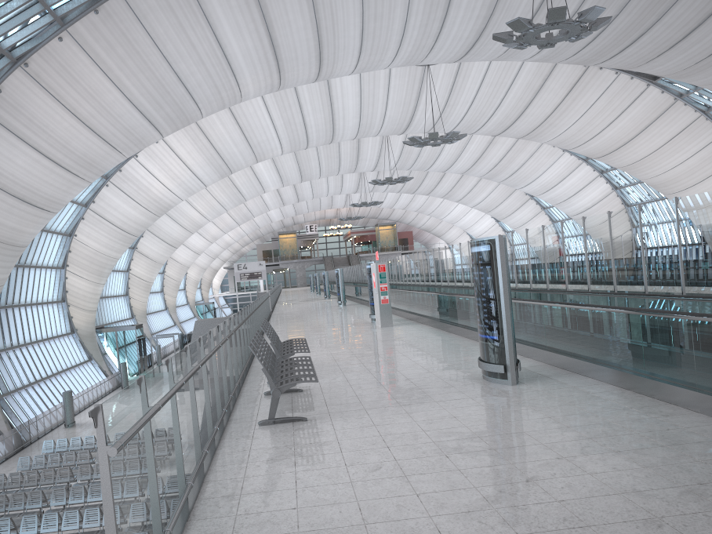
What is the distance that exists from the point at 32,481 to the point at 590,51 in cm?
3099

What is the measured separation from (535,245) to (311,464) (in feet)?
33.1

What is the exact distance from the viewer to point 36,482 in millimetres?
23075

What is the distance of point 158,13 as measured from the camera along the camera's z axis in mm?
25750

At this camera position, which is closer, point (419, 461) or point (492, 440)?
point (419, 461)

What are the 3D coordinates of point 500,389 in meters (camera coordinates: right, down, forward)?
(1.77, 1.49, 8.51)

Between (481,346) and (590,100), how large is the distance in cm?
4291

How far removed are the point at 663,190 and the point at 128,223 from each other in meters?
40.4

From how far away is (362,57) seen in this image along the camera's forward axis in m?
32.8

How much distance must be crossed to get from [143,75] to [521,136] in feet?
112

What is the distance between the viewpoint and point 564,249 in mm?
13273

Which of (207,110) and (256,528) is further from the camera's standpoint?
(207,110)

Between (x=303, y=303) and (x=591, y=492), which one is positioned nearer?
(x=591, y=492)

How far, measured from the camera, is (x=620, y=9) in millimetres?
30797

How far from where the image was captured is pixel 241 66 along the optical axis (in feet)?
98.4

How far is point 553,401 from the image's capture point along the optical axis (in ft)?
24.6

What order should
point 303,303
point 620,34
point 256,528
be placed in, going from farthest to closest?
point 303,303 > point 620,34 > point 256,528

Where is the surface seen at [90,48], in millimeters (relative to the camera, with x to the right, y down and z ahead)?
(-9856, -8121, 25723)

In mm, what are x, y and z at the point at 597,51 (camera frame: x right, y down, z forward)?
(11944, -10647, 34674)

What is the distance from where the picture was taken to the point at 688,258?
9.29 metres

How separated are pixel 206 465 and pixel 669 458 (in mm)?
3730

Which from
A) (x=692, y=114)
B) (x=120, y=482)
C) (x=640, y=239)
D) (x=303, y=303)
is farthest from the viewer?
(x=692, y=114)

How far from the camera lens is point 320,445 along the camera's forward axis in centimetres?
648
